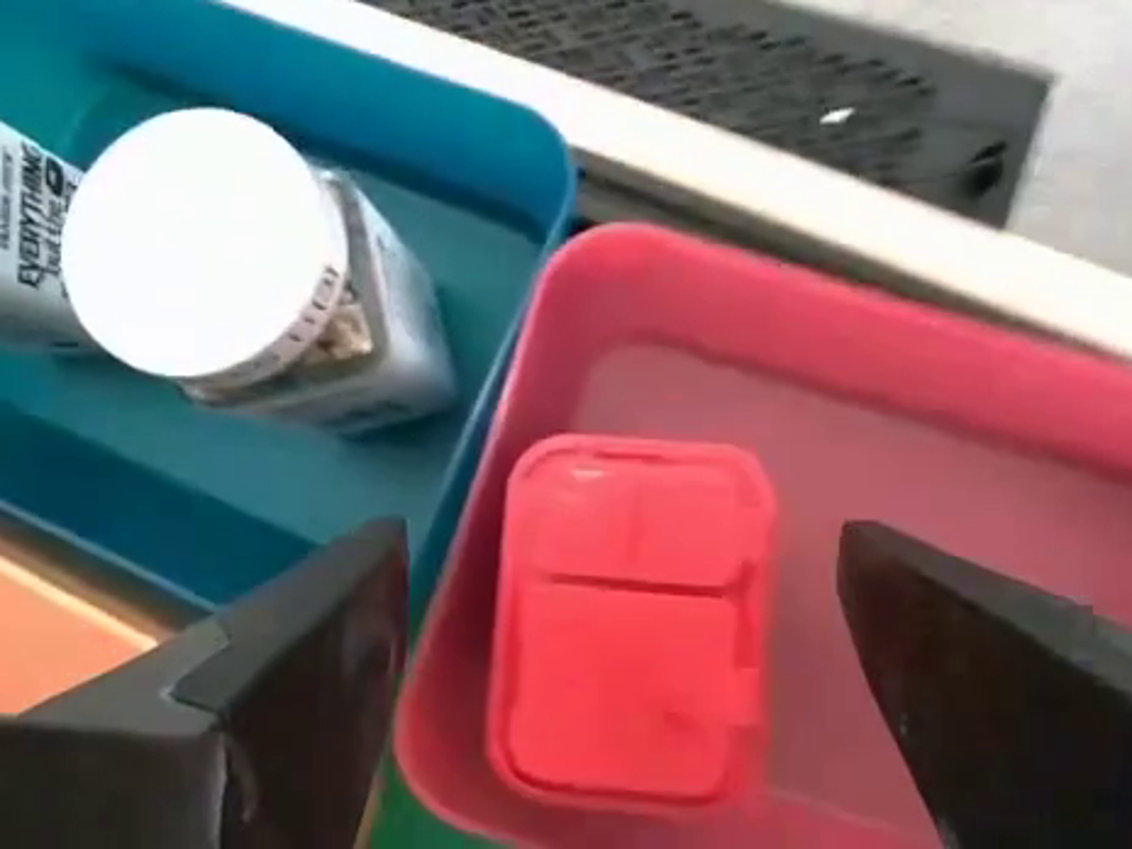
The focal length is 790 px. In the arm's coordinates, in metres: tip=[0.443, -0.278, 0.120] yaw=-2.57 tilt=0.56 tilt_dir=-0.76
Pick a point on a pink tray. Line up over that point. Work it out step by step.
Pink tray: at (1123, 486)
Going straight down, the gripper lands at: (645, 555)
Offset right in the picture: about 0.129 m
Offset up in the picture: about 0.020 m
Picture right, in the arm's axes = (cos(yaw), sin(yaw)) = (cos(-2.57), sin(-2.57)) = (-0.841, -0.541)
Picture up, in the arm's axes = (-sin(yaw), cos(yaw)) = (0.541, -0.841)
Move = offset right * picture right + offset up * picture up = 0.129 * (-0.841, -0.541) + 0.020 * (0.541, -0.841) = (-0.098, -0.087) m
Goal = tip + move = (0.443, -0.278) + (-0.098, -0.087) = (0.345, -0.365) m
Length of the move = sqrt((-0.098)^2 + (-0.087)^2) = 0.131 m
Lined up before the move (within 0.02 m)? 0.131 >= 0.02, so no
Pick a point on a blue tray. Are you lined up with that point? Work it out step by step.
Blue tray: at (196, 494)
Going straight down, the gripper lands at: (645, 555)
Offset right in the picture: about -0.139 m
Offset up in the picture: about 0.019 m
Picture right, in the arm's axes = (cos(yaw), sin(yaw)) = (cos(-2.57), sin(-2.57)) = (-0.841, -0.541)
Picture up, in the arm's axes = (-sin(yaw), cos(yaw)) = (0.541, -0.841)
Move = offset right * picture right + offset up * picture up = -0.139 * (-0.841, -0.541) + 0.019 * (0.541, -0.841) = (0.127, 0.059) m
Goal = tip + move = (0.443, -0.278) + (0.127, 0.059) = (0.570, -0.219) m
Length of the move = sqrt(0.127^2 + 0.059^2) = 0.140 m
Lined up (within 0.02 m)? 0.140 >= 0.02, so no
